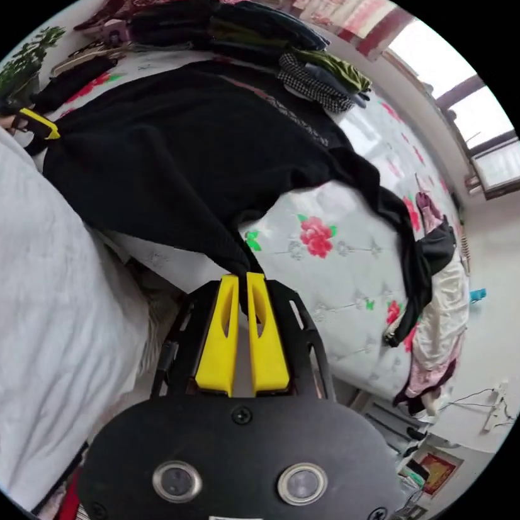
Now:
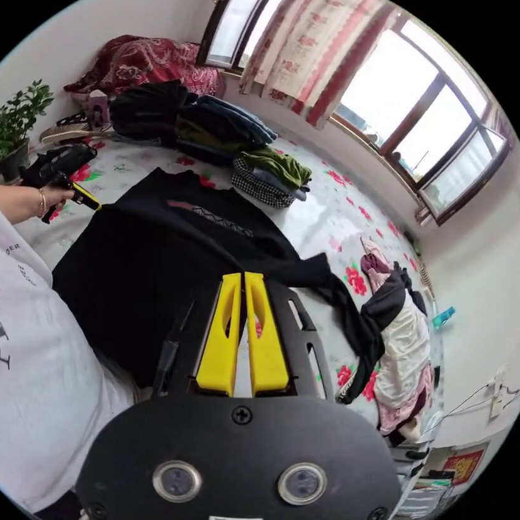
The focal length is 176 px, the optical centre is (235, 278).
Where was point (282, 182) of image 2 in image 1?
[340, 82]
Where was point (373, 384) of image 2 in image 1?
[413, 335]
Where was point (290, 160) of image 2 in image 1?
[347, 64]
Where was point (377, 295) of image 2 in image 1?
[430, 237]
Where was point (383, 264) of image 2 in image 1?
[436, 210]
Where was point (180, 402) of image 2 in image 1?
on the gripper
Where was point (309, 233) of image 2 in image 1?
[367, 146]
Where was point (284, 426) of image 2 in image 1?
on the gripper
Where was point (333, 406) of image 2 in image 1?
on the gripper
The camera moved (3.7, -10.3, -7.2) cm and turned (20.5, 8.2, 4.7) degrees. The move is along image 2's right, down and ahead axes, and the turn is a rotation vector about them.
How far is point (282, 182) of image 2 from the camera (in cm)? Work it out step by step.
In image 1: (340, 82)
Lens distortion: too large to triangulate
Estimated depth: about 48.8 cm
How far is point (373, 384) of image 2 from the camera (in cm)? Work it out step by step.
In image 1: (413, 335)
Lens distortion: too large to triangulate
Estimated depth: about 41.2 cm
